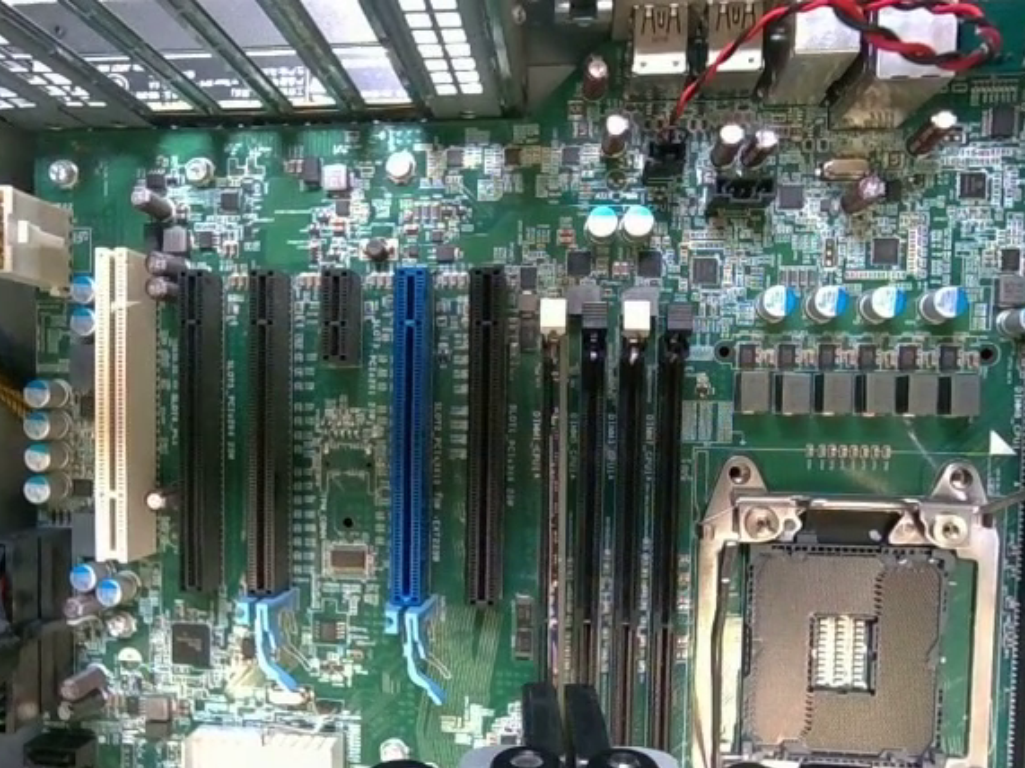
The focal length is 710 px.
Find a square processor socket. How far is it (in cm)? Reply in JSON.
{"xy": [846, 619], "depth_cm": 18.6}
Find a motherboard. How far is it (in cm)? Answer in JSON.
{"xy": [451, 413], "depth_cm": 19.7}
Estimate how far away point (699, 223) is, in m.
0.188
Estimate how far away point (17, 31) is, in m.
0.153
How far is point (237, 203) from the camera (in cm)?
20.1
